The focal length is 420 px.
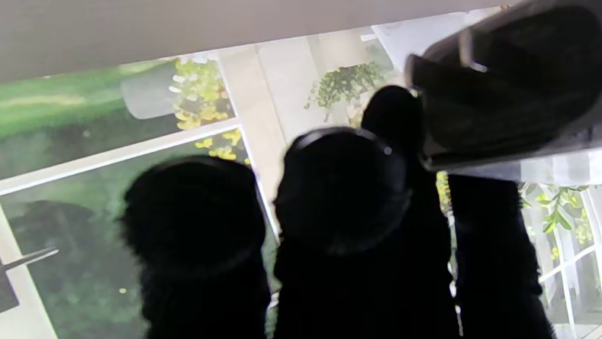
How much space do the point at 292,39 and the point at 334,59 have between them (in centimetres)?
6.0

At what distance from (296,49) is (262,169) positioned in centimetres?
15.1

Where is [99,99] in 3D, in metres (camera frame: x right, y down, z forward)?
(-0.186, -0.068, 0.435)

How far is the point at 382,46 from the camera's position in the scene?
1.838 feet

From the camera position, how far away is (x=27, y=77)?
0.402m

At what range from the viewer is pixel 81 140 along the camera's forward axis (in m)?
0.432

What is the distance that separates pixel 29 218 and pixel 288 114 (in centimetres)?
26.0

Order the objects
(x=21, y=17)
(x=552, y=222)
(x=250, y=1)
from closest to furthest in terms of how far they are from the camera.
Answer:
(x=21, y=17) < (x=250, y=1) < (x=552, y=222)

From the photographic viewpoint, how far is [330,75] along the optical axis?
1.738ft

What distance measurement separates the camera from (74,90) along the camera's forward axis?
42.9 cm

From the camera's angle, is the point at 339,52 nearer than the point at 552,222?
Yes

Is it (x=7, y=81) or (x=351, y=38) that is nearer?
(x=7, y=81)

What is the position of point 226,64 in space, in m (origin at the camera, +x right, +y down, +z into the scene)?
(-0.079, -0.117, 0.478)

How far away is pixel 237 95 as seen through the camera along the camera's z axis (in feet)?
1.588

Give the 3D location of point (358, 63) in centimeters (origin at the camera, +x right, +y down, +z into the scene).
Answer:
(7.7, -14.1, 54.5)

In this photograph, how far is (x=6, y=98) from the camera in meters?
0.414

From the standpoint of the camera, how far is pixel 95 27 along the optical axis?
326mm

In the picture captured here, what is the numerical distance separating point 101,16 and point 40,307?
0.267m

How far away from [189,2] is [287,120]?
0.211 metres

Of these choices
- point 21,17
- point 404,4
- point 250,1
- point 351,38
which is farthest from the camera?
point 351,38

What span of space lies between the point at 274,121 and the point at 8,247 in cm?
26.2

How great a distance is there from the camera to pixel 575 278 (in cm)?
73.0

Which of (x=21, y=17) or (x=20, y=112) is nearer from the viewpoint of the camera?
(x=21, y=17)
